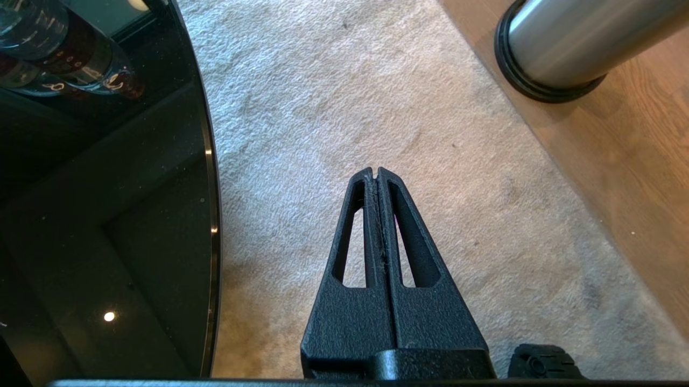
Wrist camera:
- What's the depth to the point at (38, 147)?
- about 0.227 metres
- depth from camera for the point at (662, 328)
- about 0.649 metres
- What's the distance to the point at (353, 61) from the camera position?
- about 0.683 metres
